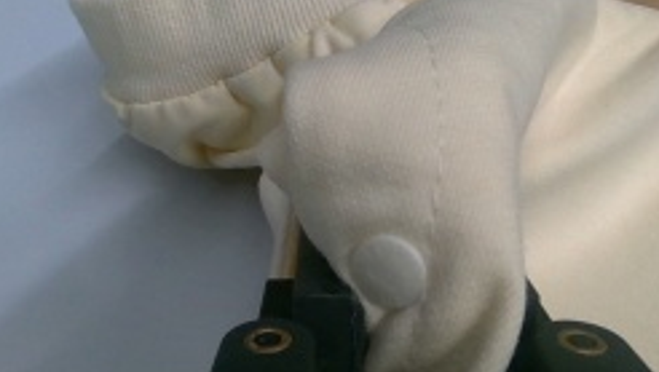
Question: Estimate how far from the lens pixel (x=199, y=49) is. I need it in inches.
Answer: 5.9 in

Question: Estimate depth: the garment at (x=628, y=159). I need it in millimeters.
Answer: 127 mm

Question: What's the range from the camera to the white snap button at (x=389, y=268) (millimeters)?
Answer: 78 mm

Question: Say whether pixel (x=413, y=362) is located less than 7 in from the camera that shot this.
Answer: yep

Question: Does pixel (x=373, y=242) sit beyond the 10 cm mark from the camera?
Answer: nope

